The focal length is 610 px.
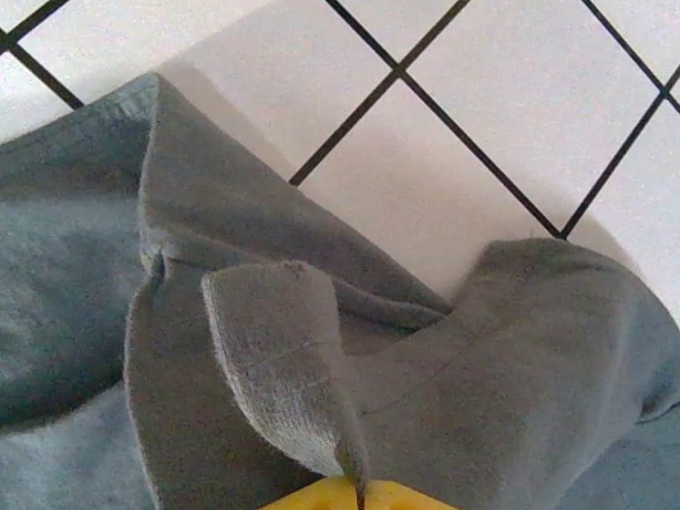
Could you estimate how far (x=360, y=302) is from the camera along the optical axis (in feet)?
0.72

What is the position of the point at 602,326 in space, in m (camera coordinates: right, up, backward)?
(0.092, -0.025, -0.209)

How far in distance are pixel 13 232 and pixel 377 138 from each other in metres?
0.13

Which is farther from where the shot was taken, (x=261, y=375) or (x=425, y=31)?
(x=425, y=31)

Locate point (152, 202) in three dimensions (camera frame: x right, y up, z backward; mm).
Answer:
(-58, 16, -191)

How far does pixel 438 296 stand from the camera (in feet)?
0.78

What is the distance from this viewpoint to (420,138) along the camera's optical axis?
0.811 ft

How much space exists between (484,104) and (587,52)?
0.06 m

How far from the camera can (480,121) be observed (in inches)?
10.14

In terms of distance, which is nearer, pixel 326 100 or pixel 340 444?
pixel 340 444

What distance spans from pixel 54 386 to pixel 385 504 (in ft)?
0.46

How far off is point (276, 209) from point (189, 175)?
0.03 m

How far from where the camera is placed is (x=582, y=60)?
281 mm

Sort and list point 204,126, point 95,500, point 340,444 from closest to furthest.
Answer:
point 340,444, point 95,500, point 204,126

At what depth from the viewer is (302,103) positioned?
9.19 inches

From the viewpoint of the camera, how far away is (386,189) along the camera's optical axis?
9.40 inches

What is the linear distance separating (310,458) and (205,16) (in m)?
0.18

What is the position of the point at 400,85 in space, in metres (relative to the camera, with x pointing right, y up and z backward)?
(0.025, 0.068, -0.248)

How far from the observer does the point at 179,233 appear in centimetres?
19.1

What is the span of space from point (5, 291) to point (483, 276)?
0.17 m

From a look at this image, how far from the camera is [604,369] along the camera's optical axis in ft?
0.66

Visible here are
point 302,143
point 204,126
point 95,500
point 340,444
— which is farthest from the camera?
point 302,143

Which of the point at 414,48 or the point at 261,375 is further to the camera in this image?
the point at 414,48
